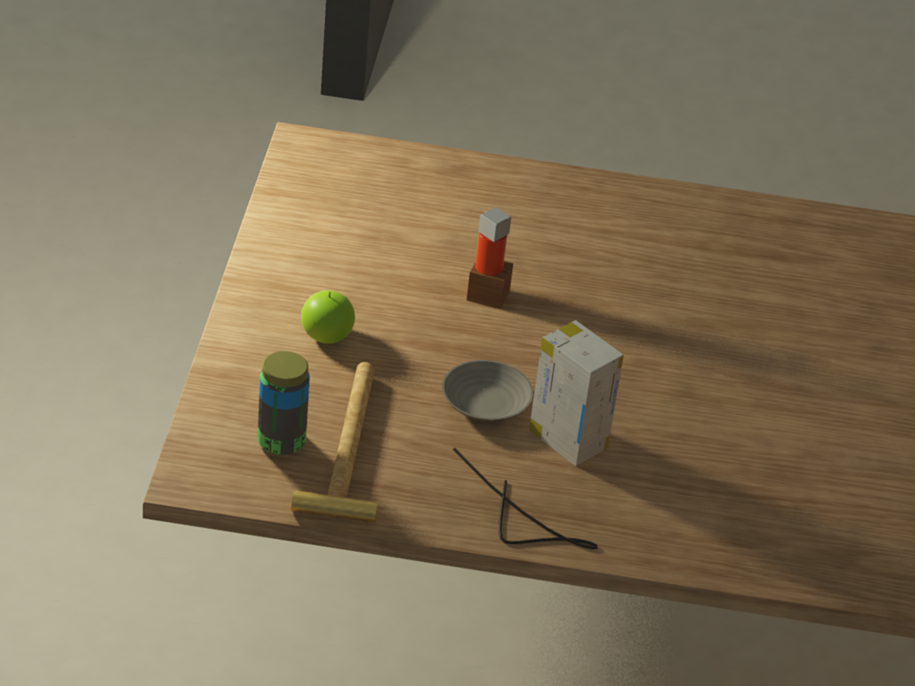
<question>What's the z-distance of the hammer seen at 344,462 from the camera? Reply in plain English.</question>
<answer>9.9ft from the camera.</answer>
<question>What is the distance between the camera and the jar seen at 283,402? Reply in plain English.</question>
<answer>I'd estimate 9.8ft.</answer>
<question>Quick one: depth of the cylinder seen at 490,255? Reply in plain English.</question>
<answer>10.8ft or so.</answer>
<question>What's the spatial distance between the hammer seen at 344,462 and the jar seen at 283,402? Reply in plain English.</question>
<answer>approx 0.4ft</answer>
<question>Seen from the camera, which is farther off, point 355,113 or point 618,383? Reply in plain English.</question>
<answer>Point 355,113, it's more distant.</answer>
